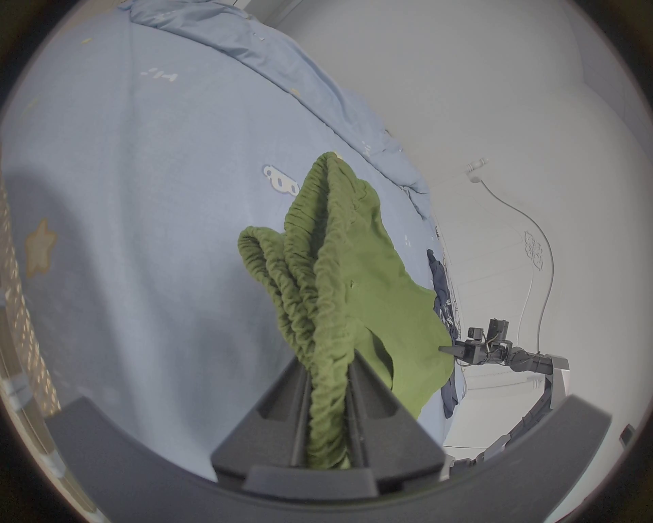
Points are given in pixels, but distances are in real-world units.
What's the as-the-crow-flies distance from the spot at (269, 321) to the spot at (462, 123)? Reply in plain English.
Straight-line distance, the spot at (269, 321) to the spot at (462, 123): 186.9 centimeters.
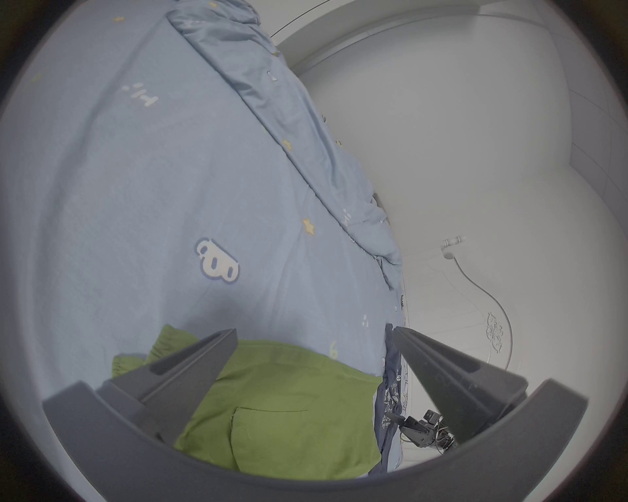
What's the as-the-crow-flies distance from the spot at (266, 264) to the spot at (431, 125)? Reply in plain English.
Straight-line distance, the spot at (266, 264) to the spot at (431, 125): 151.8 centimeters.
